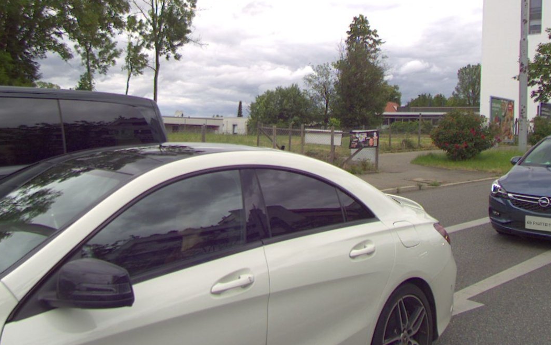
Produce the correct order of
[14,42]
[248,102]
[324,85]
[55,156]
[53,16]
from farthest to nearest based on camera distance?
[324,85] → [248,102] → [14,42] → [53,16] → [55,156]

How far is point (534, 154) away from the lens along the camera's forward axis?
8.02m

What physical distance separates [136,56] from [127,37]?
77.1 inches

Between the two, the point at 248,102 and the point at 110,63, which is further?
the point at 248,102

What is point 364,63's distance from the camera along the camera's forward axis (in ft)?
219

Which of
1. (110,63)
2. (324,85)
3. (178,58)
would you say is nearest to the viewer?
(178,58)

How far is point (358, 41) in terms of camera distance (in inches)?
2304

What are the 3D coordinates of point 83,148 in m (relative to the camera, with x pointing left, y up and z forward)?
(1.19, 0.14, 3.14)

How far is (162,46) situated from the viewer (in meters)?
32.2

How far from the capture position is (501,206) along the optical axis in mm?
7254

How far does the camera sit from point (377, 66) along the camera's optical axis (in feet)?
202

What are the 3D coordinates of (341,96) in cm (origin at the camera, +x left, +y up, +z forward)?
(-770, 877, 6243)

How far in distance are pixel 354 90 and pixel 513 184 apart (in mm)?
54746

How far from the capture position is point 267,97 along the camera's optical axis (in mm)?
57501

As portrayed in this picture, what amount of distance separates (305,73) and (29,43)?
4193 cm

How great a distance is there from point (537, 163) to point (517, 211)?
885 millimetres

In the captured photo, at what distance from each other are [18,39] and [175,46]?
32.8 ft

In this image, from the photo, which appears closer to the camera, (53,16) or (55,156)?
(55,156)

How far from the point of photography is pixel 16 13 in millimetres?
22431

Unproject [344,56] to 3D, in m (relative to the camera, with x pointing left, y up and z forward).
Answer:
(-8.25, 13.51, 62.85)

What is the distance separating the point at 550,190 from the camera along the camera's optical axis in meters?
6.77

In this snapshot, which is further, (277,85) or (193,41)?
(277,85)

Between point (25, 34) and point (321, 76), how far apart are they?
4037 cm
